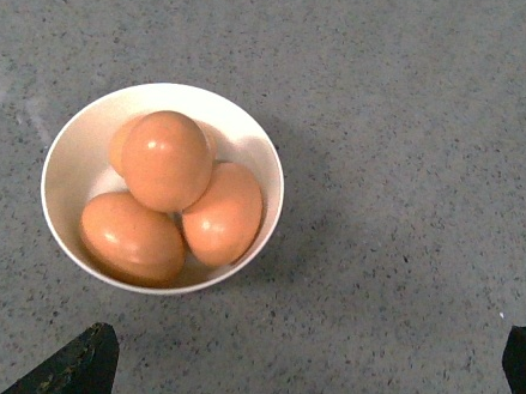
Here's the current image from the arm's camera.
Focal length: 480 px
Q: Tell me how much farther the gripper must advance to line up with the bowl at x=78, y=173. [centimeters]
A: 15.6 cm
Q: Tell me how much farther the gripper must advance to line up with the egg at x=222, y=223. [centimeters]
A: 12.9 cm
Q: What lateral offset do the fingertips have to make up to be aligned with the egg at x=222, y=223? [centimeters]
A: Left: 2.9 cm
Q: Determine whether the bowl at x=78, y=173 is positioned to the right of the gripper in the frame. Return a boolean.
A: False
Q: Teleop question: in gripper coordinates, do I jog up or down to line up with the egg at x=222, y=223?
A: Down
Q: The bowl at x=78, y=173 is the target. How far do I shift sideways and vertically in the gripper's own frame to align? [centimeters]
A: Left: 10.6 cm, down: 2.9 cm
